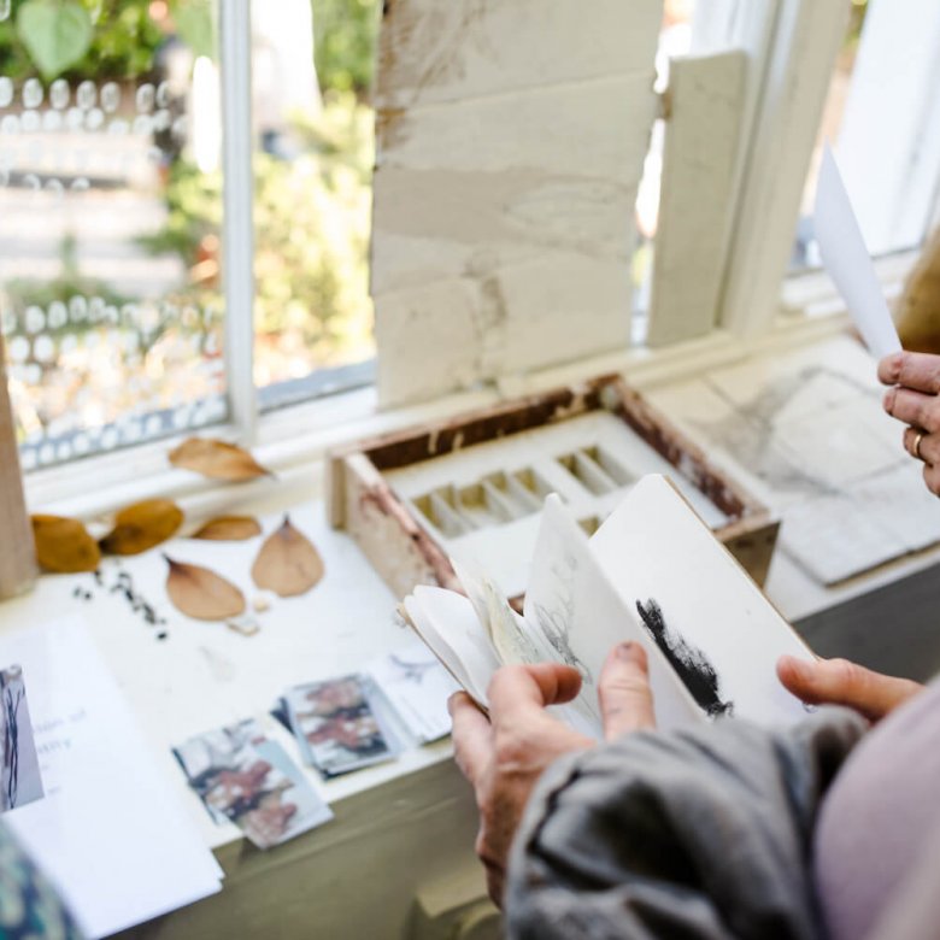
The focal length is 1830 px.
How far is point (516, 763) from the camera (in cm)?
106.3
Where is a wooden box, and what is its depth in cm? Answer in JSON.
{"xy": [512, 483], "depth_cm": 156.9}
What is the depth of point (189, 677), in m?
1.43
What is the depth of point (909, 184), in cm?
190.0
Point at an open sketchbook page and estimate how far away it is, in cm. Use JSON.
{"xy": [699, 605], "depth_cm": 116.9}
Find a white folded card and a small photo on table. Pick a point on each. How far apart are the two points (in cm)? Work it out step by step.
White folded card: pixel (852, 262), depth ~ 132.1 cm
Small photo on table: pixel (252, 783), depth ~ 135.3 cm
Gap across the image ~ 58.1 cm
Depth gap = 135.3 - 132.1 = 3.2 cm
Distance = sqrt(gap across the image**2 + depth gap**2) = sqrt(58.1**2 + 3.2**2) = 58.2 cm
